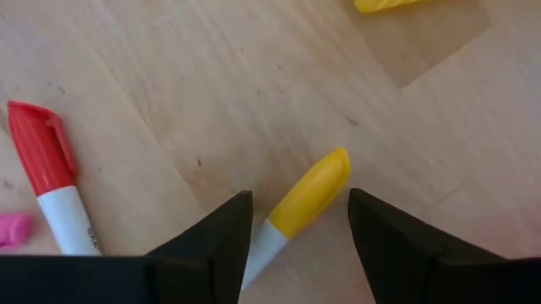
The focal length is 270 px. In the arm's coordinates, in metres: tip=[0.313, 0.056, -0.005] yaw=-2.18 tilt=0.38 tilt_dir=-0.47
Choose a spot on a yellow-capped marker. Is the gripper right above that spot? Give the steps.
Yellow-capped marker: pixel (306, 198)
Going straight down, the gripper lands at: (298, 199)
Error right in the image ≈ 0.004 m
Error up in the image ≈ 0.000 m
Image right, in the arm's axes = (cos(yaw), sin(yaw)) = (cos(-2.18), sin(-2.18)) = (-0.572, -0.820)
Image up, in the arm's axes = (-sin(yaw), cos(yaw)) = (0.820, -0.572)
Move = error right × image right + error up × image up = 0.004 × (-0.572, -0.820) + 0.000 × (0.820, -0.572) = (-0.002, -0.003) m
Target = tip + move = (0.313, 0.056) + (-0.002, -0.003) = (0.311, 0.053) m
Length of the move = √((-0.002)² + (-0.003)²) = 0.004 m
Lined up (within 0.02 m)? 0.004 < 0.02, so yes
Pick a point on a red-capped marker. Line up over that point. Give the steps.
Red-capped marker: pixel (49, 176)
Going straight down, the gripper lands at: (298, 199)
Error right in the image ≈ -0.097 m
Error up in the image ≈ 0.009 m
Image right, in the arm's axes = (cos(yaw), sin(yaw)) = (cos(-2.18), sin(-2.18)) = (-0.572, -0.820)
Image up, in the arm's axes = (-sin(yaw), cos(yaw)) = (0.820, -0.572)
Move = error right × image right + error up × image up = -0.097 × (-0.572, -0.820) + 0.009 × (0.820, -0.572) = (0.063, 0.074) m
Target = tip + move = (0.313, 0.056) + (0.063, 0.074) = (0.376, 0.130) m
Length of the move = √(0.063² + 0.074²) = 0.097 m
Lined up already (within 0.02 m)? 0.097 ≥ 0.02, so no
